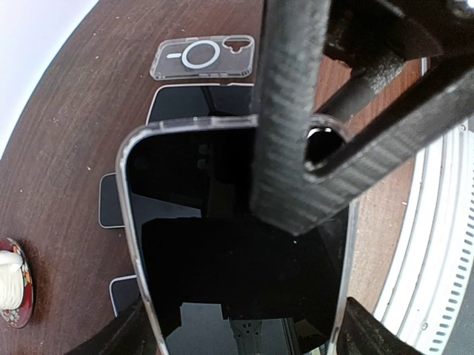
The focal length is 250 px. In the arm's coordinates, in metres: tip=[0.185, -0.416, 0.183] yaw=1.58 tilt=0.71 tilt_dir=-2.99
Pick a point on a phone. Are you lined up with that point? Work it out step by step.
Phone: pixel (229, 284)
Where the gripper would land if lowered vertically: (246, 314)
Error right in the image ≈ -0.004 m
Error up in the image ≈ 0.015 m
Image right, in the arm's axes = (cos(yaw), sin(yaw)) = (cos(1.58), sin(1.58)) = (-0.009, 1.000)
Image up, in the arm's axes = (-sin(yaw), cos(yaw)) = (-1.000, -0.009)
Move = error right × image right + error up × image up = -0.004 × (-0.009, 1.000) + 0.015 × (-1.000, -0.009) = (-0.015, -0.004) m
Target = tip + move = (0.185, -0.416) + (-0.015, -0.004) = (0.170, -0.420) m
Distance to move = √((-0.015)² + (-0.004)²) = 0.016 m
Lined up (within 0.02 m)? 0.016 < 0.02, so yes
